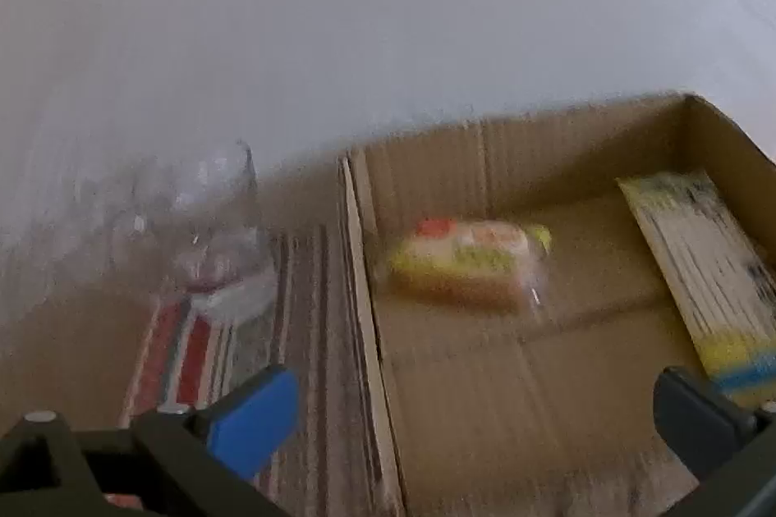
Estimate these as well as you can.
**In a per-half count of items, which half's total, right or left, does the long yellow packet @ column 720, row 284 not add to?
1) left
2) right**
1) left

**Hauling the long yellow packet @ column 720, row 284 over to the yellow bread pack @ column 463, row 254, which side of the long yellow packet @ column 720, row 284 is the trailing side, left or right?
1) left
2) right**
2) right

